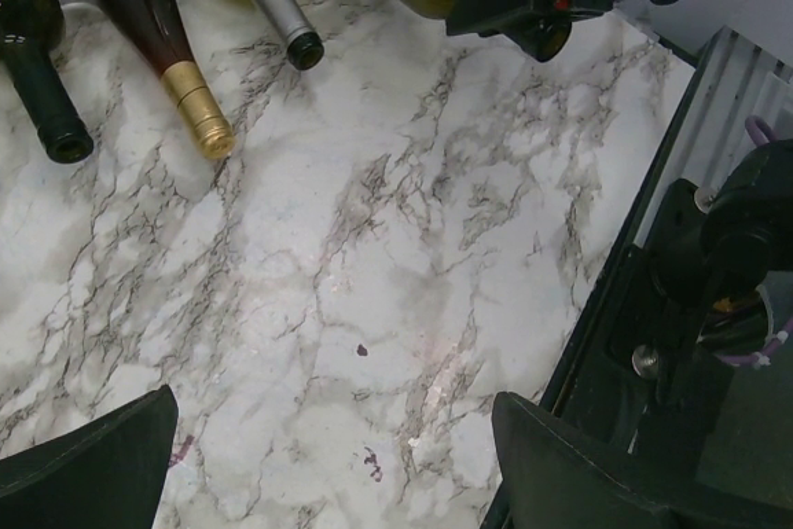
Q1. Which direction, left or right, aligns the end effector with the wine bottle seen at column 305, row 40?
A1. Left

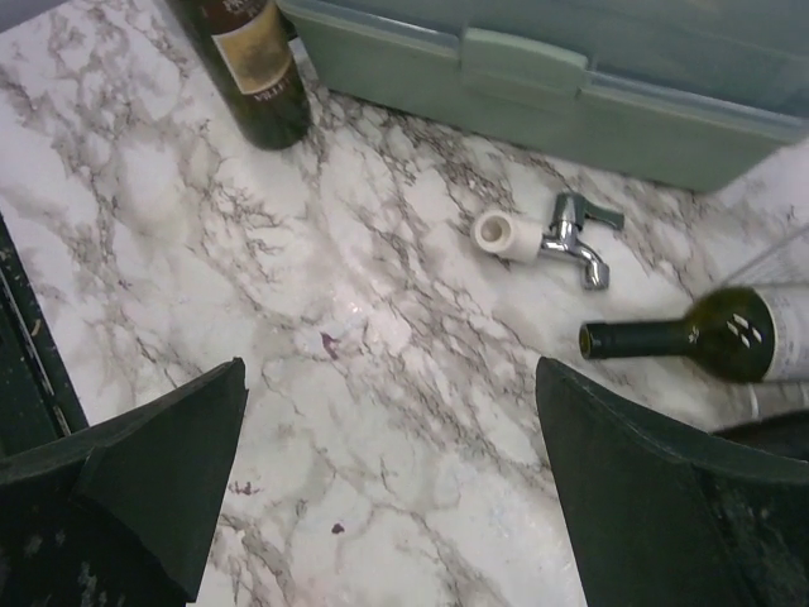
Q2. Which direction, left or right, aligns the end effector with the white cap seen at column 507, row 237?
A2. Right

